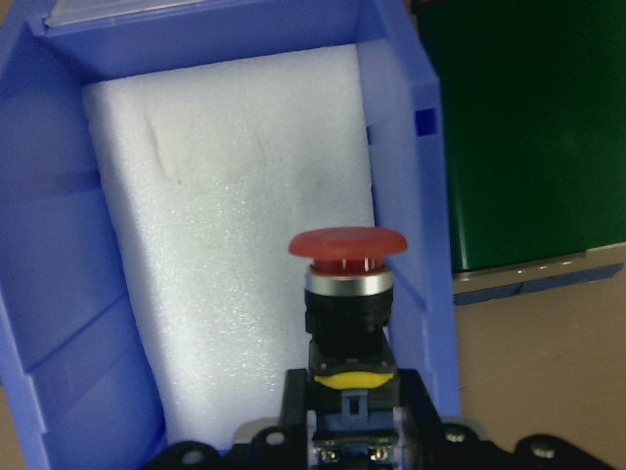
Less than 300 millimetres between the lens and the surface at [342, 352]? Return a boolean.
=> True
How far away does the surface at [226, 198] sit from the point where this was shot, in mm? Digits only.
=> 302
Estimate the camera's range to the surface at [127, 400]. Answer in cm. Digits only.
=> 29.5
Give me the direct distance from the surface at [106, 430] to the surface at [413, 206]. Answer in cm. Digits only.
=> 21.9
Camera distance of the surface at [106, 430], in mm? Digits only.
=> 266
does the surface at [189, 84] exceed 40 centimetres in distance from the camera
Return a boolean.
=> False
